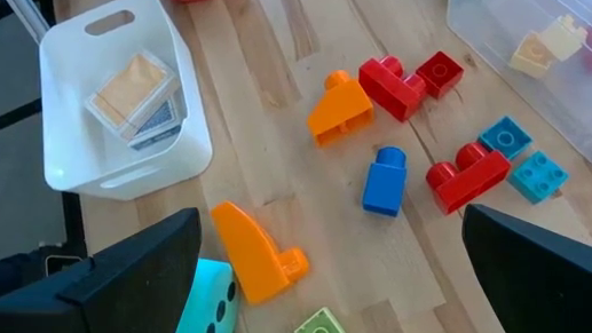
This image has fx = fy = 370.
Work out which of point <194, 71> and point <284, 206> is closer to the camera.
Answer: point <284, 206>
Give the depth of point <214, 172> relative to the camera. In centimetres, please. Digits only.
Answer: 39.7
Tell me the distance between the camera and point <425, 311>. In centimetres, please. Digits only.
Answer: 31.2
